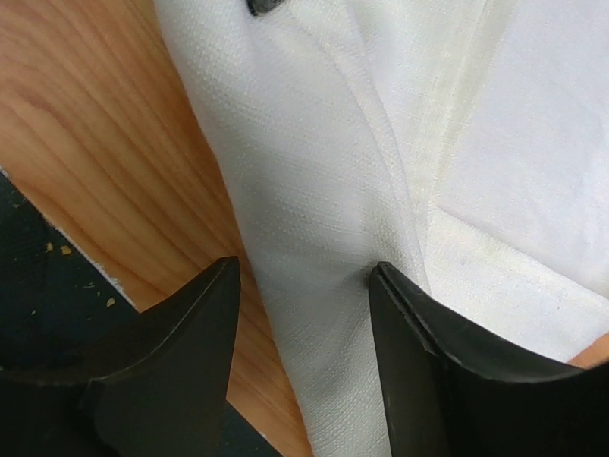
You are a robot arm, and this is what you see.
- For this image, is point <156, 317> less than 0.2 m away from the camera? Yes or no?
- Yes.
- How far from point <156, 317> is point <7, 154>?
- 0.061 m.
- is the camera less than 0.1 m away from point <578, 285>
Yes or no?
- No.
